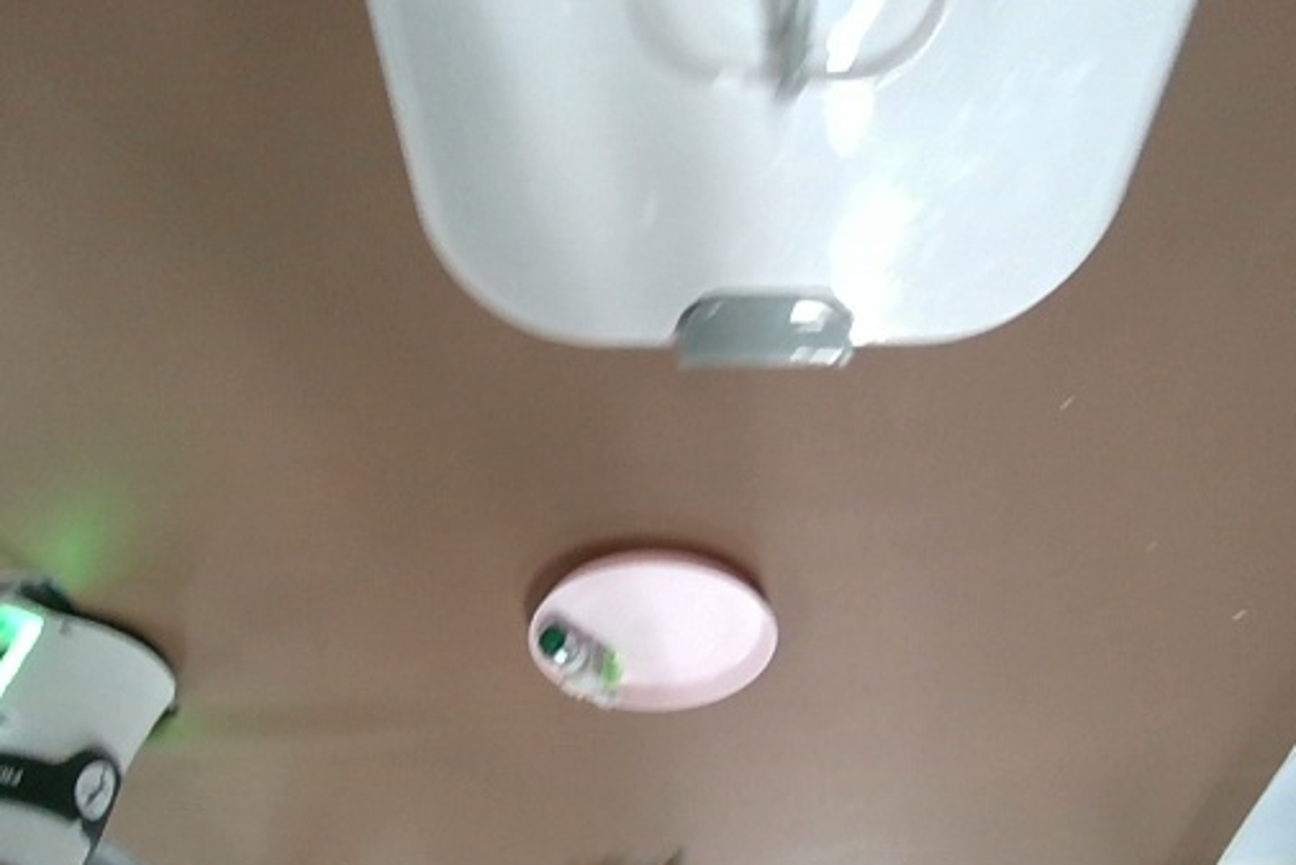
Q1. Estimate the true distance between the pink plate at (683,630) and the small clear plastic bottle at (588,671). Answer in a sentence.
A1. The distance separating the pink plate at (683,630) and the small clear plastic bottle at (588,671) is roughly 8.1 cm.

